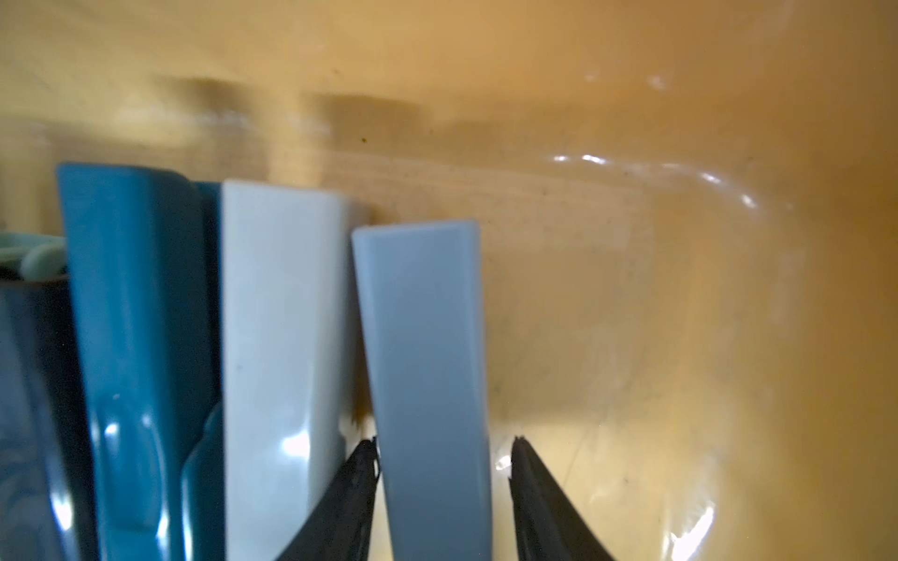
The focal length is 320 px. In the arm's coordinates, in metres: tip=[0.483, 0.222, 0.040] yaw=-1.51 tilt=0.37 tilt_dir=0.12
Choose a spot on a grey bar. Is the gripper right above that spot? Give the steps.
Grey bar: at (427, 363)
Where the gripper would land: (443, 455)
Error right in the image ≈ -0.004 m
Error up in the image ≈ 0.035 m
Image right, in the arm's axes = (cos(yaw), sin(yaw)) = (cos(-1.51), sin(-1.51)) = (0.061, -0.998)
Image up, in the arm's axes = (-sin(yaw), cos(yaw)) = (0.998, 0.061)
Move = error right × image right + error up × image up = -0.004 × (0.061, -0.998) + 0.035 × (0.998, 0.061) = (0.035, 0.006) m
Target = tip + move = (0.483, 0.222) + (0.035, 0.006) = (0.518, 0.228) m
Distance to move = √(0.035² + 0.006²) = 0.036 m
Lined up (within 0.02 m)? 0.036 ≥ 0.02, so no
